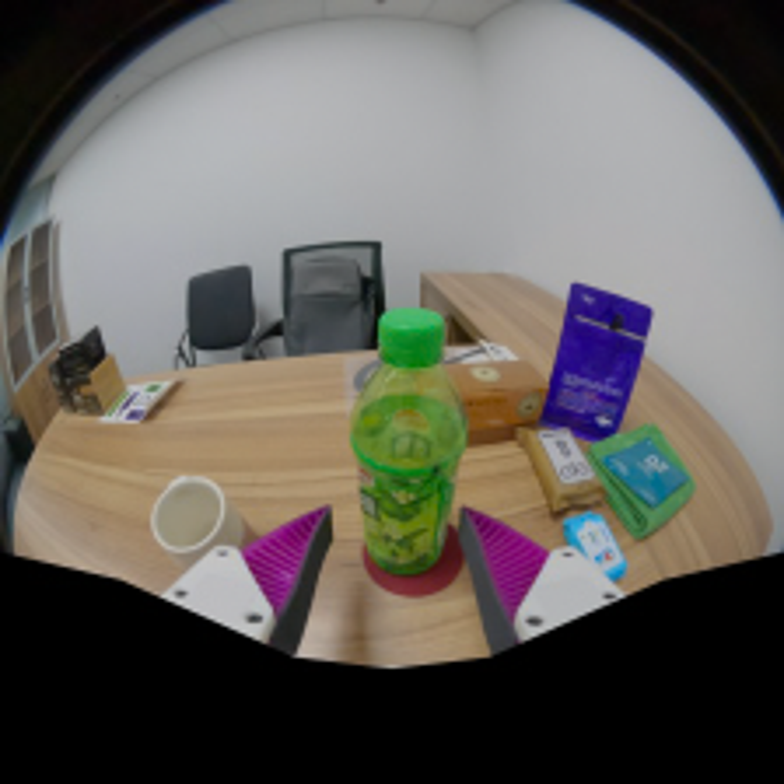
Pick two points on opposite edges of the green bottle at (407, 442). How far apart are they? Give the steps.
True size ≈ 5.7 cm
Edge pixels: (351, 442), (463, 442)
Size in the image = 463 - 351 = 112 px
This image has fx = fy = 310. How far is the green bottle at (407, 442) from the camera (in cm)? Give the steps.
Depth = focal length * true size / size in the image = 310 * 5.7 / 112 = 15.8 cm
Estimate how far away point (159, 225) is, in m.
1.127
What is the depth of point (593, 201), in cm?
65.4
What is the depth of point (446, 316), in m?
0.939
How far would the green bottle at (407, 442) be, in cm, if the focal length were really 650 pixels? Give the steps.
Depth = focal length * true size / size in the image = 650 * 5.7 / 112 = 33.1 cm
